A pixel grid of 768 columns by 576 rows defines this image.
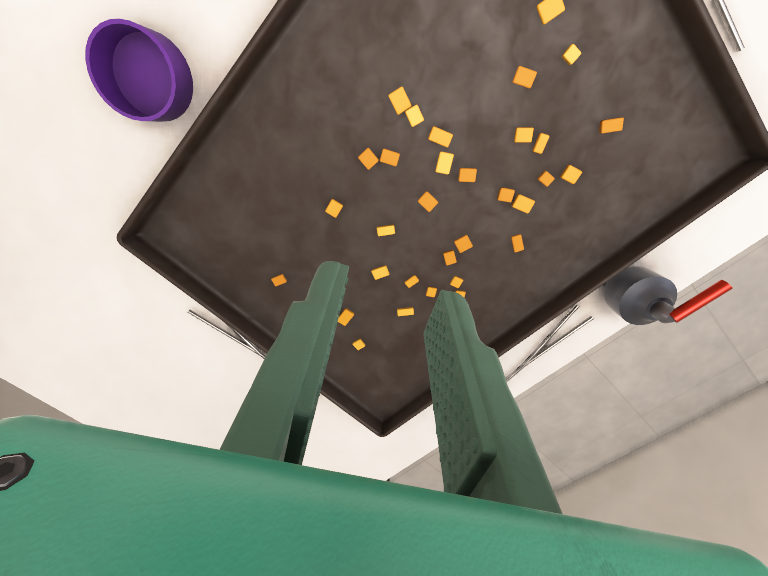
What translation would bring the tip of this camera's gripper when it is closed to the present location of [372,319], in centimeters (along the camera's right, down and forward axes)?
(-1.9, 4.7, 35.9)

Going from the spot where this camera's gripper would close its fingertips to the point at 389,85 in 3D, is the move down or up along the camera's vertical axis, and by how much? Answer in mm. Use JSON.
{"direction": "up", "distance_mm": 223}

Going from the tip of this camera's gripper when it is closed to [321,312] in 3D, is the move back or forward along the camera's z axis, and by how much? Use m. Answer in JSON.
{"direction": "back", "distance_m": 0.050}

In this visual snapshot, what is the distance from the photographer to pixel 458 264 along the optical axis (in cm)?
46.6

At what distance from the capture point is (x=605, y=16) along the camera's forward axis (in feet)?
1.15

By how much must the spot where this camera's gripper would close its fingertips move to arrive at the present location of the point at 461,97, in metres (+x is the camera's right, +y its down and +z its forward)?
(0.084, -0.211, 0.236)

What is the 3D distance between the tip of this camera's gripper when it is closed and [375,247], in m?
0.32

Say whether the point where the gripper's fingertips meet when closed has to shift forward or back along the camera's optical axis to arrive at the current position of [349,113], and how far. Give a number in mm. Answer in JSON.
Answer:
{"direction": "forward", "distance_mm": 245}

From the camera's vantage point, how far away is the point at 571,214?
0.43 meters

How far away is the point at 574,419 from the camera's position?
1566mm

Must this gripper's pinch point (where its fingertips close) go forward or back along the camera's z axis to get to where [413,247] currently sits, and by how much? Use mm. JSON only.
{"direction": "forward", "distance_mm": 311}

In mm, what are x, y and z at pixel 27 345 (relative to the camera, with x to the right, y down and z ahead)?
(-565, 91, 544)

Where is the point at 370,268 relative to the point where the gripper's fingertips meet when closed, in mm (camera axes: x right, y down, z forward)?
(-20, -26, 325)

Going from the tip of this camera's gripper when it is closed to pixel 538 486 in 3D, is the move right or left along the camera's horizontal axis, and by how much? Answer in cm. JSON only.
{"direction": "right", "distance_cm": 2.8}

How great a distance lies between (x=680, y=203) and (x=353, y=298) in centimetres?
43.3

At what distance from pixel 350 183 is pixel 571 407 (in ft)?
5.14

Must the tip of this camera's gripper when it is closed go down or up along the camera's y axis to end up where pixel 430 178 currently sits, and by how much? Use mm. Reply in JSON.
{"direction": "up", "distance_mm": 133}

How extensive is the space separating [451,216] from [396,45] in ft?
0.64

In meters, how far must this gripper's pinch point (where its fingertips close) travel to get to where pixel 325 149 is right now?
0.32

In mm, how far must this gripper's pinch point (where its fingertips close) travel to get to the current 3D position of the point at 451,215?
317
